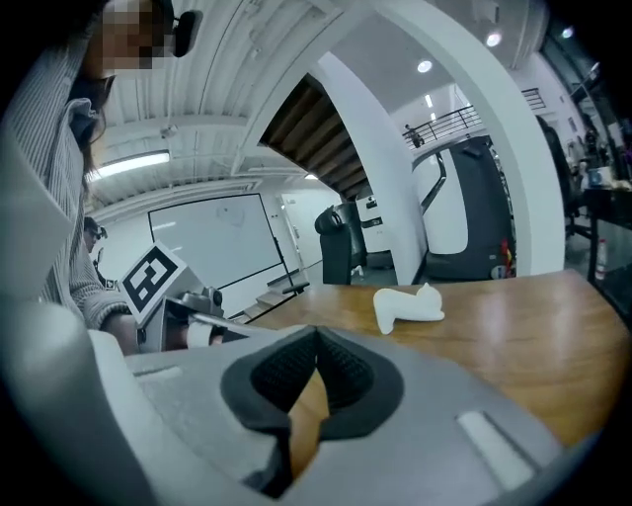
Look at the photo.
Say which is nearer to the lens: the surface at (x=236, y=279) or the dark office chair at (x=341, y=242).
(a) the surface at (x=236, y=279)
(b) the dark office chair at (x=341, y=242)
(b) the dark office chair at (x=341, y=242)
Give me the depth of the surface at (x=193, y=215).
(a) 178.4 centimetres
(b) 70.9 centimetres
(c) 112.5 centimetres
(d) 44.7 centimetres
(c) 112.5 centimetres
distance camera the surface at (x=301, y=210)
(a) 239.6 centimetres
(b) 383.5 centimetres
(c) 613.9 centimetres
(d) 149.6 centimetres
(b) 383.5 centimetres
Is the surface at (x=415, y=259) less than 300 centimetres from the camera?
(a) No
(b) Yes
(b) Yes
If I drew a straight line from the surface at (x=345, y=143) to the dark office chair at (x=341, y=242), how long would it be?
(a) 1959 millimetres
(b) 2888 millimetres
(a) 1959 millimetres
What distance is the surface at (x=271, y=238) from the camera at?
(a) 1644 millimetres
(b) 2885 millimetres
(a) 1644 millimetres
